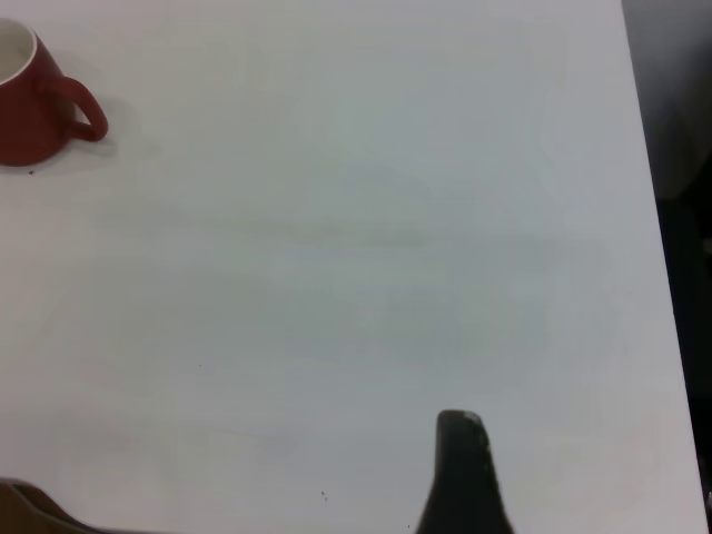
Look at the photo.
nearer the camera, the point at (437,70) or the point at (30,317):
point at (30,317)
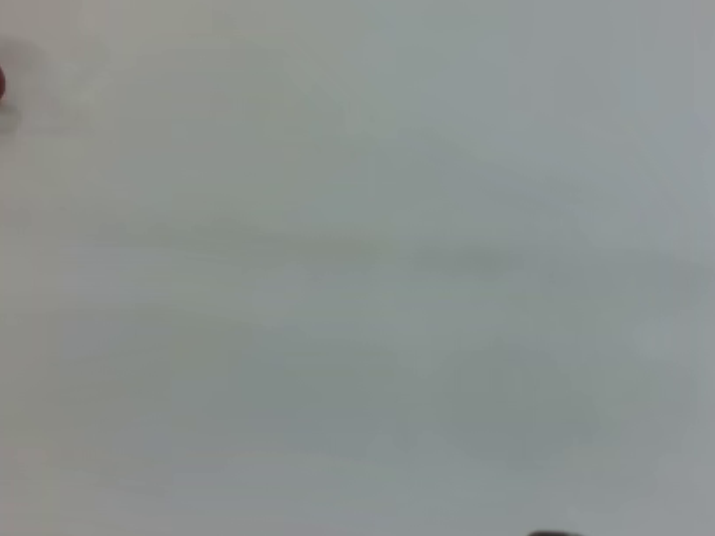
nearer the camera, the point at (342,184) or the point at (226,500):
point at (226,500)
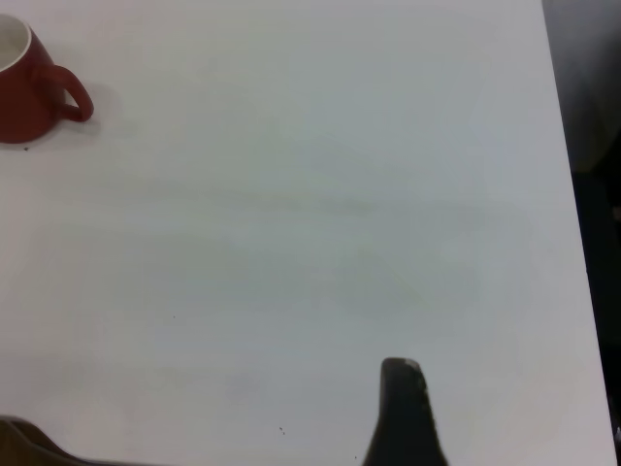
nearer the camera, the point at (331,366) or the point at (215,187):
point at (331,366)
